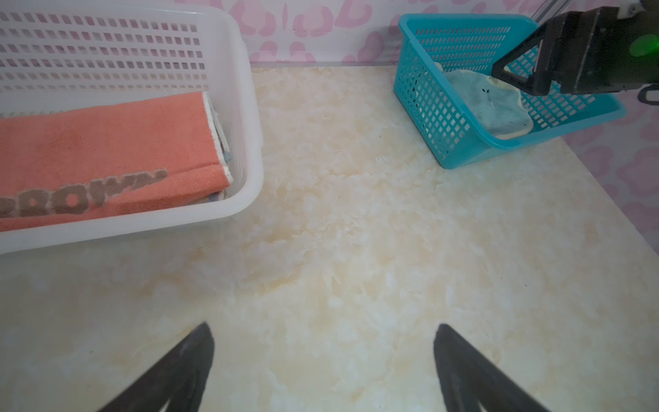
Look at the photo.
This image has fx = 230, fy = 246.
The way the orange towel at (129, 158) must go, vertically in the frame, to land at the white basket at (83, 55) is up.
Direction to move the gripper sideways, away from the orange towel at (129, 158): right.
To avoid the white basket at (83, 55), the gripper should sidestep right.
